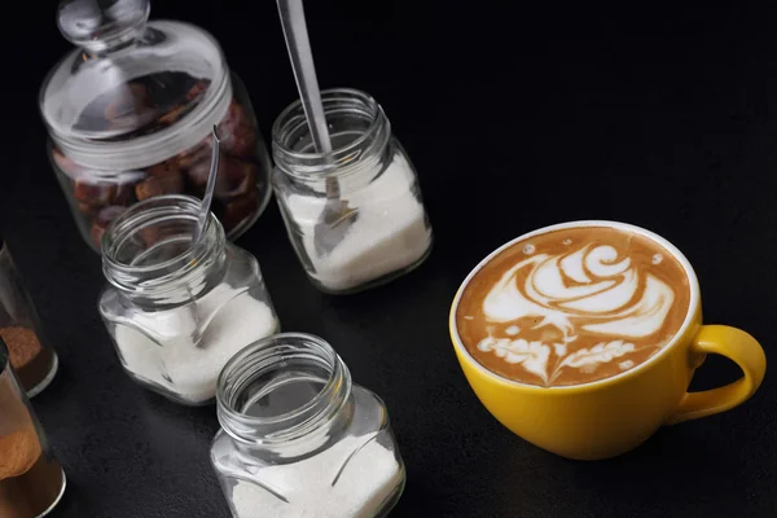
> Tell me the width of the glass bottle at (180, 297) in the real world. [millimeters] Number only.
71
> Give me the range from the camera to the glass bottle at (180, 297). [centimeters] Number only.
91.8
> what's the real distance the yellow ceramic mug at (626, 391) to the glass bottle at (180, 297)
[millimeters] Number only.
217
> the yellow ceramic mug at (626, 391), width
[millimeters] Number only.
110
